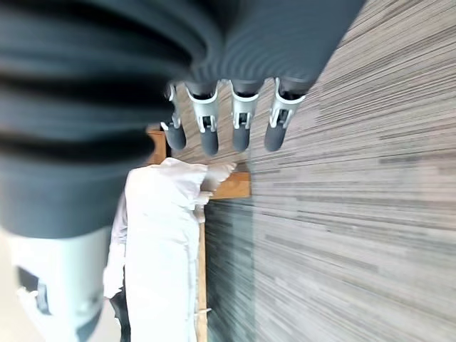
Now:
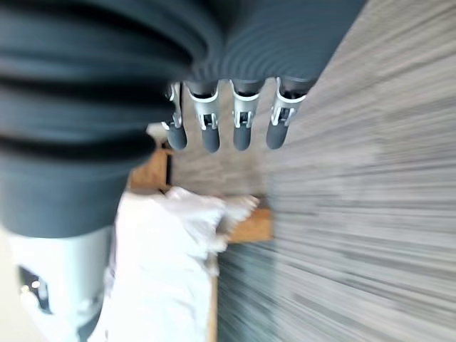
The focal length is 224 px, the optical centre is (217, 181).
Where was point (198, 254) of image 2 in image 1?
[187, 205]
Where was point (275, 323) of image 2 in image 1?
[254, 259]
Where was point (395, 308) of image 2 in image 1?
[328, 231]
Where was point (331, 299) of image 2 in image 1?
[289, 233]
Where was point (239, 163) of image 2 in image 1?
[224, 137]
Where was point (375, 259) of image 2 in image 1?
[315, 198]
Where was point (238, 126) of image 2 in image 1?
on the gripper
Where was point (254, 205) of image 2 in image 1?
[232, 168]
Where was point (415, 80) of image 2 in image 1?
[340, 57]
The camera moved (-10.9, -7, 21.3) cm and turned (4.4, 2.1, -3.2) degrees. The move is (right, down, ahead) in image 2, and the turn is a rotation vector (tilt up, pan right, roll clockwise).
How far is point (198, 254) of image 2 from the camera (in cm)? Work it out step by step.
In image 1: (187, 205)
Lens distortion: small
Corrected for the turn = (187, 205) rotated by (-4.4, -2.1, 3.2) degrees = (176, 221)
Disparity in y = 221 - 254 = -33 px
Pixels from centre = 221 - 181 = 40 px
Depth = (focal length * move down - pixels from centre * move ahead) / disparity = (224 * (-7) - 40 * 21.3) / (-33) = (-1568 - 852) / (-33) = -2420 / (-33) = 73.3 cm
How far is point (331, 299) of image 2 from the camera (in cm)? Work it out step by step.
In image 1: (289, 233)
Lens distortion: small
Corrected for the turn = (289, 233) rotated by (-4.4, -2.1, 3.2) degrees = (278, 255)
Disparity in x = 278 - 331 = -53 px
Pixels from centre = 278 - 217 = 61 px
Depth = (focal length * move right - pixels from centre * move ahead) / disparity = (224 * (-10.9) - 61 * 21.3) / (-53) = (-2441.6 - 1299.3) / (-53) = -3740.9 / (-53) = 70.6 cm
